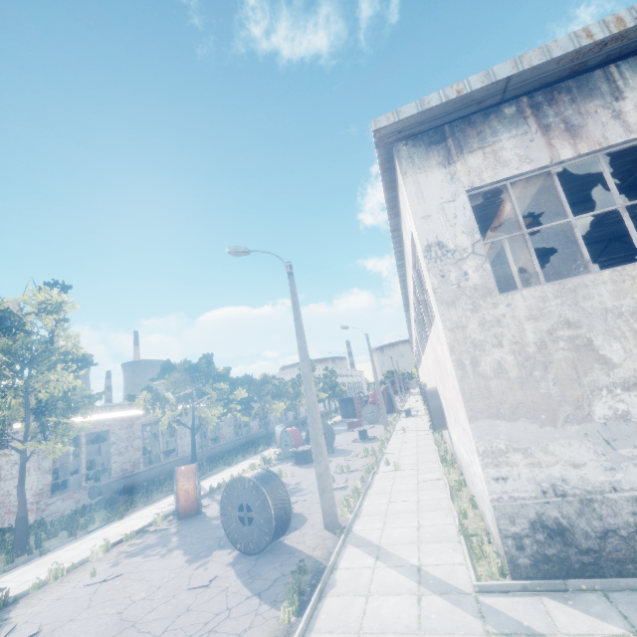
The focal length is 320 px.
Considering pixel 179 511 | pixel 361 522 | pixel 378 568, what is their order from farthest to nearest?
pixel 179 511 > pixel 361 522 > pixel 378 568

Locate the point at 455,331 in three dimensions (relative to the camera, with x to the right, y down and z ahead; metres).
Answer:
(3.02, 0.30, 7.04)

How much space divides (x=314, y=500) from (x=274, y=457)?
42.0 ft

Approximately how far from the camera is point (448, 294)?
722 centimetres

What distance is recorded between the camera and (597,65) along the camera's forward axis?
7172 millimetres

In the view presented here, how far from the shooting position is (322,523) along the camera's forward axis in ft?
34.0

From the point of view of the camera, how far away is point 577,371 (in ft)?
20.5

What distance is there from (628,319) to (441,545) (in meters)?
6.43

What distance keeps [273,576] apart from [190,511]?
6811 mm

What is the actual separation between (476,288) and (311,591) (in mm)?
7476

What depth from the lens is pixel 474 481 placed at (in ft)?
27.5

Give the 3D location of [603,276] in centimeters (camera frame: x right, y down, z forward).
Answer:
(575, -85, 642)

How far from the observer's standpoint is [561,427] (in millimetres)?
6176

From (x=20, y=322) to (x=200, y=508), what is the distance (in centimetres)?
1131

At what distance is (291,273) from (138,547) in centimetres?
1101

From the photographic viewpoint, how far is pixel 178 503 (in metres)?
12.7

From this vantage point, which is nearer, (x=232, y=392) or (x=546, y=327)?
(x=546, y=327)

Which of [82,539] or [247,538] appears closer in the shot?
[247,538]

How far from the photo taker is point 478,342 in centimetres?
687

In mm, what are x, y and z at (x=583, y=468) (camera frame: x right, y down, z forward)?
(4968, 2805, 5965)

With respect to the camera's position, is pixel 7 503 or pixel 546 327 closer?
pixel 546 327

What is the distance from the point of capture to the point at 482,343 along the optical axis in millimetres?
6840

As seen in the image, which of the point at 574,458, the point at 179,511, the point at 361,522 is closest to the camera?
the point at 574,458
